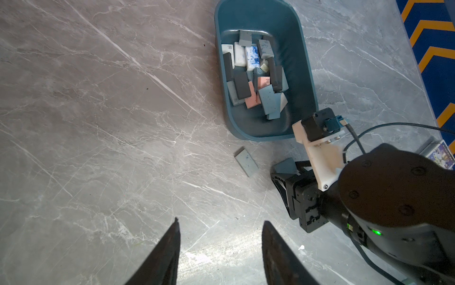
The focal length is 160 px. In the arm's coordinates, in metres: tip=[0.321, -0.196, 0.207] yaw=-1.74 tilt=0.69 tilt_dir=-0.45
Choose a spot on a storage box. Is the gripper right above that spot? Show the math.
Storage box: at (292, 49)
Spot straight below the gripper: (198, 193)
Gap right in the image ≈ 0.176 m
Gap up in the image ≈ 0.254 m
Image right, in the arm's axes = (cos(yaw), sin(yaw)) = (cos(-1.74), sin(-1.74)) = (-0.168, -0.986)
Image up, in the arm's axes = (-sin(yaw), cos(yaw)) = (0.986, -0.168)
Move = gap right × image right + gap up × image up = 0.176 × (-0.168, -0.986) + 0.254 × (0.986, -0.168) = (0.221, -0.216) m
Goal = tip + move = (0.321, -0.196) + (0.221, -0.216) = (0.542, -0.412) m
Distance to move = √(0.221² + (-0.216)²) = 0.309 m
Lined up (within 0.02 m)? 0.309 ≥ 0.02, so no
